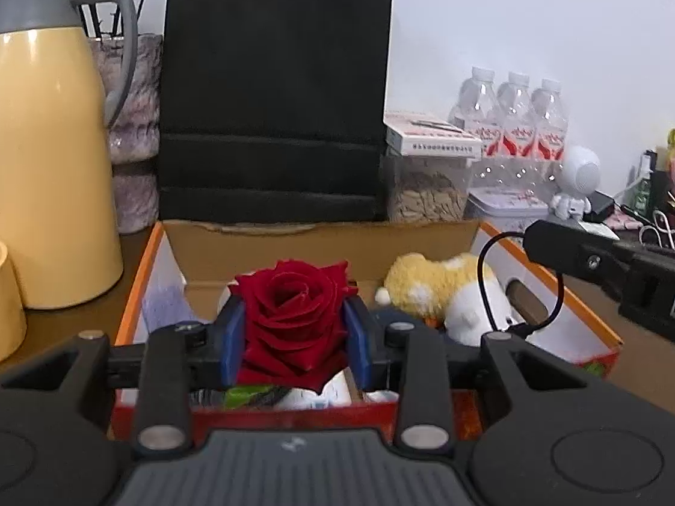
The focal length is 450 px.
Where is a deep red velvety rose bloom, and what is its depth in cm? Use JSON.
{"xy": [292, 323], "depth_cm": 13.7}
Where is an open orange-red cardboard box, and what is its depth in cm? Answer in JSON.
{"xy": [589, 330], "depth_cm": 27.2}
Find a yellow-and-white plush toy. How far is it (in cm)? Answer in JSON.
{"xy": [445, 289], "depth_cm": 36.4}
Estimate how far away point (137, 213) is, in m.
0.53
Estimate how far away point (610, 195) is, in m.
0.68
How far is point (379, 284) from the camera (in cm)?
44.6
